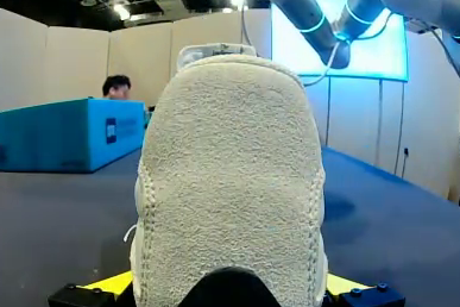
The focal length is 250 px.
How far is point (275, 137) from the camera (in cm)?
8.5
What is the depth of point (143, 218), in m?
0.083
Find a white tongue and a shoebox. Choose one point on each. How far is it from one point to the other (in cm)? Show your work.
White tongue: at (228, 186), depth: about 8.2 cm
Shoebox: at (73, 136), depth: about 40.6 cm
Difference in the image plane: about 30.4 cm
Depth difference = 40.6 - 8.2 = 32.4 cm
Straight-line distance = sqrt(difference in the image plane^2 + depth difference^2) = sqrt(30.4^2 + 32.4^2) = 44.4 cm
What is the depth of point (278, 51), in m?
1.798
